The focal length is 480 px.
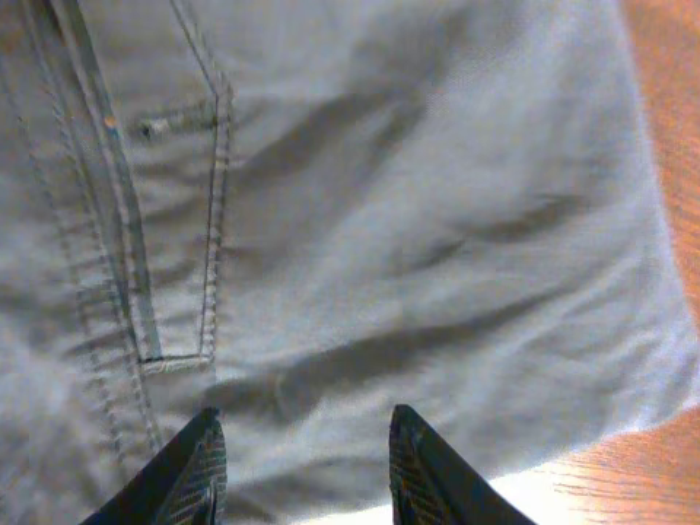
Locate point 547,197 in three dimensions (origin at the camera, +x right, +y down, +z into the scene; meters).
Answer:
(0.055, -0.018, 0.138)

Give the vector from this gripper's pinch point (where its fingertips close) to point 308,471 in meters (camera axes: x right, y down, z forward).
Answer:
(-0.003, 0.028, 0.045)

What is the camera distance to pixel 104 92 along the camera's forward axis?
0.099m

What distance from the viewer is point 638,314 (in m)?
0.153

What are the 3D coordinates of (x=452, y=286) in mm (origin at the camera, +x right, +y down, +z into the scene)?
(28, 7, 135)

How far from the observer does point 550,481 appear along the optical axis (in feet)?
0.902

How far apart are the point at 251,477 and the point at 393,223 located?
83mm

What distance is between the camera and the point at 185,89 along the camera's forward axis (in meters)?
0.104

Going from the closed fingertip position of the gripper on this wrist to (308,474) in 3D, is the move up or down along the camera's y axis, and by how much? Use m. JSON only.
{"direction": "down", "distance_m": 0.029}

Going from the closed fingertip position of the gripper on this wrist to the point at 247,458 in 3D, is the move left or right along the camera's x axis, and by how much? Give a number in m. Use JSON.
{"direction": "left", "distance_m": 0.020}

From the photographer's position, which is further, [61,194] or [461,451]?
[461,451]

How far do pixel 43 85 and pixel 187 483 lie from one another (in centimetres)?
8.6

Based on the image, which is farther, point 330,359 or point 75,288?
point 330,359

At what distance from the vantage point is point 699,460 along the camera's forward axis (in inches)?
12.08

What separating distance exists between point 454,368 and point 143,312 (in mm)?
86

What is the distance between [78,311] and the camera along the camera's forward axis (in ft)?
0.367

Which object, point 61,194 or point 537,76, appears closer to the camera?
point 61,194

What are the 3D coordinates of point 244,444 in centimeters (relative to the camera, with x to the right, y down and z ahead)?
(-3.0, 5.1, 13.0)

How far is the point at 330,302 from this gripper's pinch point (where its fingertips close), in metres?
0.041

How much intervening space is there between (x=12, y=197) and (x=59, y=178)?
0.44 inches

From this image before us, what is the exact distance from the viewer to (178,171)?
0.358 ft

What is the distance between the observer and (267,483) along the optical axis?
0.137 metres

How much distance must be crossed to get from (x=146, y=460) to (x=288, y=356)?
0.049 m

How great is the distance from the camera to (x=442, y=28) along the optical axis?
4.70 inches

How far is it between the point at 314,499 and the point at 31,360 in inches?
3.48
